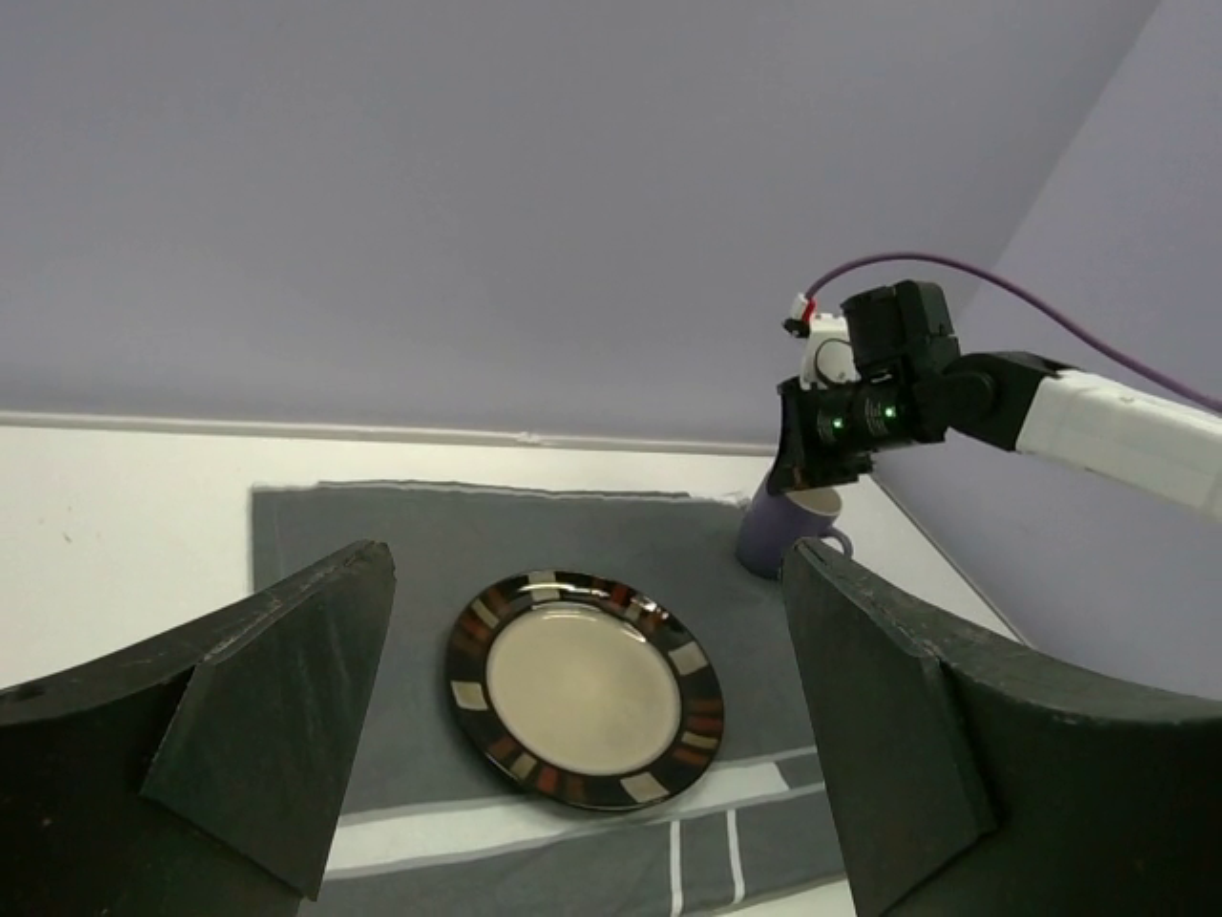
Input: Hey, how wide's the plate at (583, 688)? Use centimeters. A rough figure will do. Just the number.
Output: 22
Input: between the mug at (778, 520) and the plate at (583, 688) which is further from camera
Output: mug
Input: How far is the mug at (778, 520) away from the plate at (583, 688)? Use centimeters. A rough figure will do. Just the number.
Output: 27
